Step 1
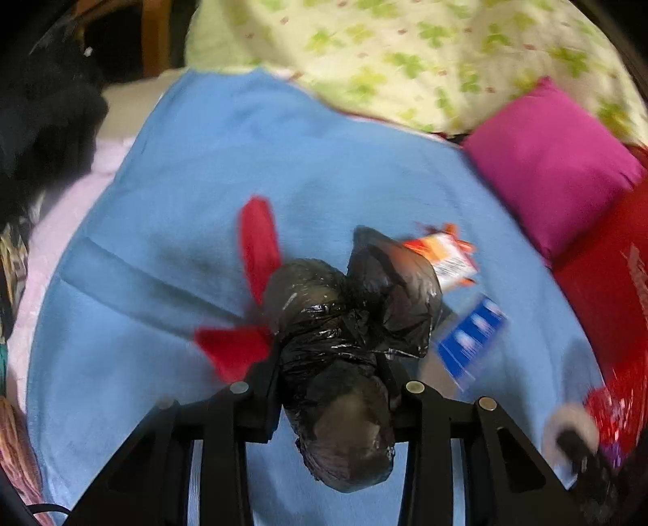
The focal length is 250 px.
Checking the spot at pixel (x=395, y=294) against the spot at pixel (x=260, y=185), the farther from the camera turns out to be the spot at pixel (x=260, y=185).
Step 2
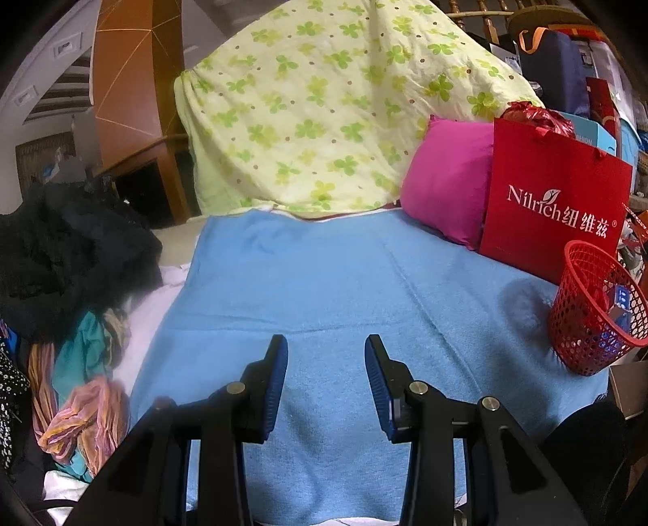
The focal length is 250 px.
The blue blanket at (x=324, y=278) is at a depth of 530 millimeters.
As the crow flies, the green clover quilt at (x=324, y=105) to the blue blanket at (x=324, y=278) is 842 millimeters.
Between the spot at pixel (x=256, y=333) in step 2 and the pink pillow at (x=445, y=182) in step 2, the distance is 574 millimeters.
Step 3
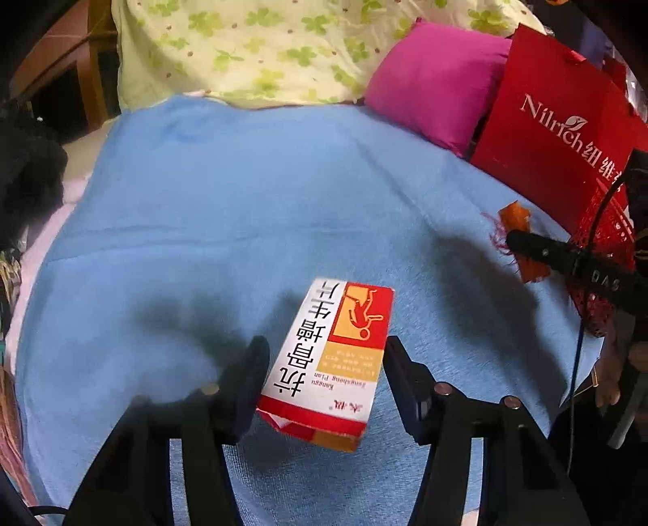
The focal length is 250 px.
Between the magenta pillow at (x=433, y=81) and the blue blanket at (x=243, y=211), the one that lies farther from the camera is the magenta pillow.
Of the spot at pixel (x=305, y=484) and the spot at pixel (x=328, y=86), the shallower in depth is the spot at pixel (x=305, y=484).
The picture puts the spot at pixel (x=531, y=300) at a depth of 197 millimeters.
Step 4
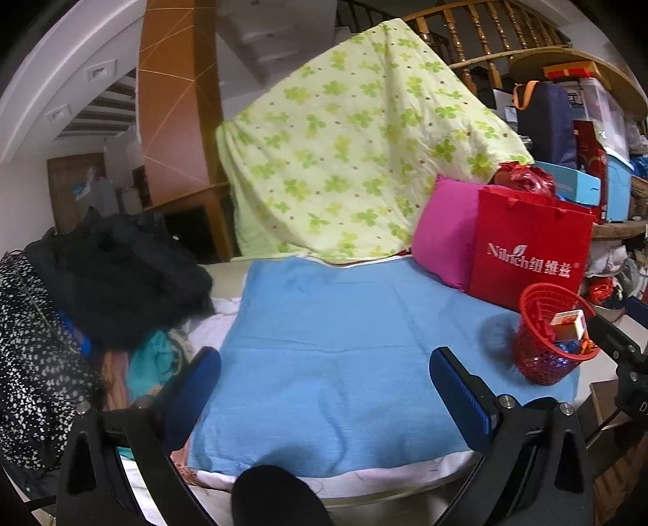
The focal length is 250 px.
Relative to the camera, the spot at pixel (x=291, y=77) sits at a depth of 1030 millimeters.
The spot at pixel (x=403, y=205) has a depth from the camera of 1175 millimeters.
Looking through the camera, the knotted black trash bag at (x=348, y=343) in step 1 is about 87 millimeters away.
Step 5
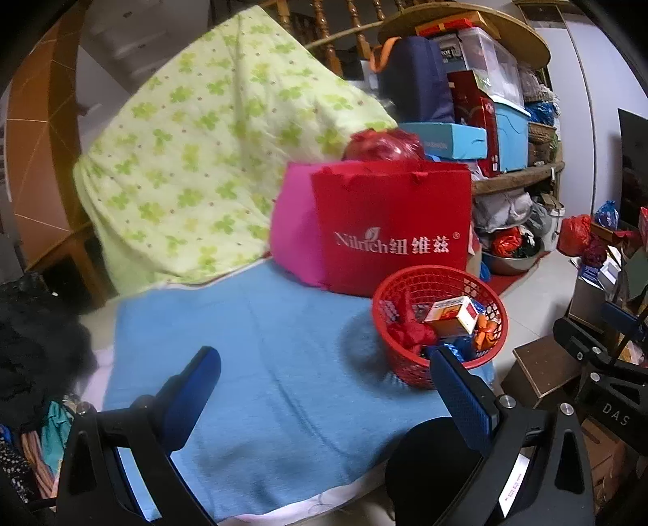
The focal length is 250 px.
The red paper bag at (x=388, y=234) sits 487 millimeters from the camera.
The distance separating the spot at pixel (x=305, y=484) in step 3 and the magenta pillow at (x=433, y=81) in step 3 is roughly 624 millimeters.
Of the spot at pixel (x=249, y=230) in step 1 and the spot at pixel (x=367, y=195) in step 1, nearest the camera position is the spot at pixel (x=249, y=230) in step 1.
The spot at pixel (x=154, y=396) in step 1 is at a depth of 143 millimeters.
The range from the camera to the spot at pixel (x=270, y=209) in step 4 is 1144 millimeters.
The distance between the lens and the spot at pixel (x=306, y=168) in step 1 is 315 millimeters.
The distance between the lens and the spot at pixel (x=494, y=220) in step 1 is 340 millimeters.
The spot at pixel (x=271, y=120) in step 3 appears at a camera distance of 459 millimeters.
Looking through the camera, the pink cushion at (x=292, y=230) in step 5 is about 726 millimeters away.
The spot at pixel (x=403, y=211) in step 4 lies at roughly 1188 millimeters from the camera.
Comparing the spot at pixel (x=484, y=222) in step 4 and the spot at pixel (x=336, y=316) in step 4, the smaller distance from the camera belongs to the spot at pixel (x=484, y=222) in step 4.
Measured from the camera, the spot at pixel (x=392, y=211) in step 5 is 452 millimeters away.
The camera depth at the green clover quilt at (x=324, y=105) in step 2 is 900 millimeters.
